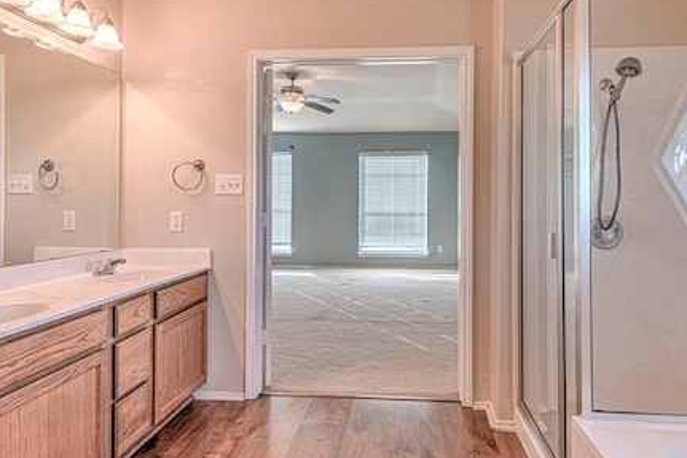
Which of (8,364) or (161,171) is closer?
(8,364)

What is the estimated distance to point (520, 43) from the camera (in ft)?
8.34

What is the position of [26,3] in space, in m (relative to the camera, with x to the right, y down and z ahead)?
(-1.41, -1.00, 2.22)

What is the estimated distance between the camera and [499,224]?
2.68 meters

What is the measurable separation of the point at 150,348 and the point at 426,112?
547cm

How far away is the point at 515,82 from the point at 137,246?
240cm

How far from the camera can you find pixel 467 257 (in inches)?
111

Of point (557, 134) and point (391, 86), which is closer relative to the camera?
point (557, 134)

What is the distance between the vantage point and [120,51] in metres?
3.04

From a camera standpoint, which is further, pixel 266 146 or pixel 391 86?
pixel 391 86

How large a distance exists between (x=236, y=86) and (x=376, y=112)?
165 inches

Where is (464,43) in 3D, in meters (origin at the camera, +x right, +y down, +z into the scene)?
(0.71, -1.08, 2.78)

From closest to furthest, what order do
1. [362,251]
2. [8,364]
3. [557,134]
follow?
[8,364] < [557,134] < [362,251]

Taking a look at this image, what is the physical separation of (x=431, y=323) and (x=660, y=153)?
295 centimetres

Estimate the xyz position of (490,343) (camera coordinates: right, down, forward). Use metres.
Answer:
(0.84, 0.65, 2.82)

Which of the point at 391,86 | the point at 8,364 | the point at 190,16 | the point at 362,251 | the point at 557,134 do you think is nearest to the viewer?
the point at 8,364

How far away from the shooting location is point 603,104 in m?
2.08

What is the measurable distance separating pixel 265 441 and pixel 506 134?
2027mm

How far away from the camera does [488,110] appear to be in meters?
2.77

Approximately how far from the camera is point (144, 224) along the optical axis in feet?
10.1

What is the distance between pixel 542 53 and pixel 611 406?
1539 mm

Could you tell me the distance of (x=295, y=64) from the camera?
118 inches

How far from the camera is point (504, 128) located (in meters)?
2.63
